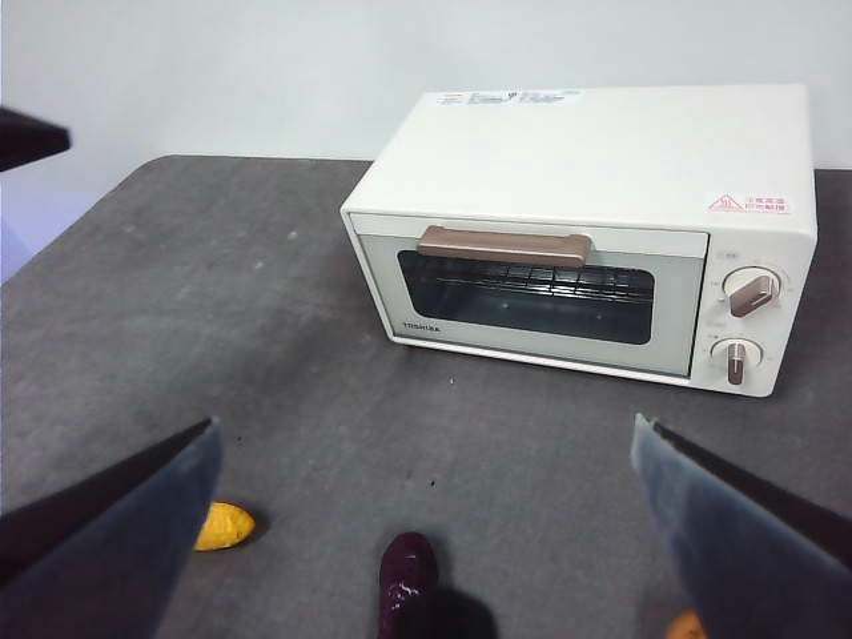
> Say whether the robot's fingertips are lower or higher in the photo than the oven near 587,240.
lower
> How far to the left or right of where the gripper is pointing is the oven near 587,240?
0.11 metres right
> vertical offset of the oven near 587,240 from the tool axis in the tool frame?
0.04 metres down
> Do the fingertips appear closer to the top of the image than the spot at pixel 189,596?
yes
